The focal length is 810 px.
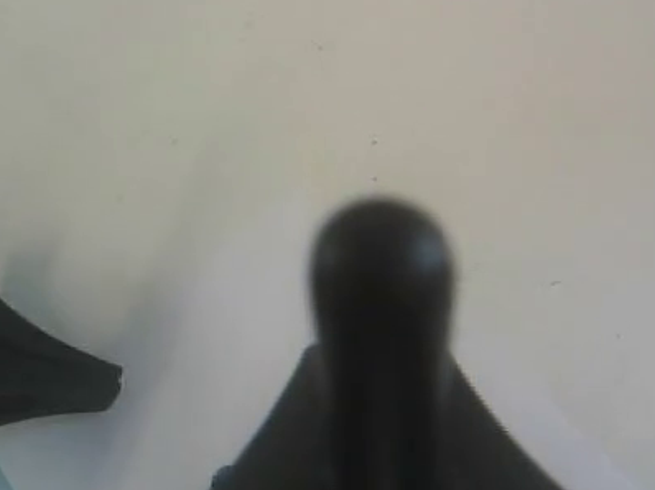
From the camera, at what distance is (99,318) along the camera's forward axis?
1.399 feet

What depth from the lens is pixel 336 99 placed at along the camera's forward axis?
46.8cm

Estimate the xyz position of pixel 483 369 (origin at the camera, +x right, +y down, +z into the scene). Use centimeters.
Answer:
(7.5, 5.9, 39.1)

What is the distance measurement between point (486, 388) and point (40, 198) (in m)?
0.264

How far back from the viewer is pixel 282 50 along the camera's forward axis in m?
0.487

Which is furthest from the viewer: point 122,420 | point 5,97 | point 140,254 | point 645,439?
point 5,97

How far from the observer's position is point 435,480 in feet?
0.303

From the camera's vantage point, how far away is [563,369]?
386 millimetres

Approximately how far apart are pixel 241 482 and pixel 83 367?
31.5 cm

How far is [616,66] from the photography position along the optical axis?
454 mm

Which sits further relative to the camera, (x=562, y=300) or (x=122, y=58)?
(x=122, y=58)

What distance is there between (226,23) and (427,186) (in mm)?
171

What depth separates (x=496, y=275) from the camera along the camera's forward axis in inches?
16.13

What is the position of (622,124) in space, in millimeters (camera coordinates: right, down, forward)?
(162, -66, 438)

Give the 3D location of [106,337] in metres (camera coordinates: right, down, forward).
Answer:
(-0.112, 0.047, 0.421)

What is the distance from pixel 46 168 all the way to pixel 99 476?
178 millimetres

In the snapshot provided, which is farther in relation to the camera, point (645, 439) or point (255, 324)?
point (255, 324)

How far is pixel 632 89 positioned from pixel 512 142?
76mm

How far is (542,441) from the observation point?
0.374 m

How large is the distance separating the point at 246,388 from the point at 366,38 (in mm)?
220

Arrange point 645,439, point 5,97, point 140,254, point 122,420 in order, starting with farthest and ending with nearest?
1. point 5,97
2. point 140,254
3. point 122,420
4. point 645,439

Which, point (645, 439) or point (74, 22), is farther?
point (74, 22)

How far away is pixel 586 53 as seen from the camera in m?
0.460
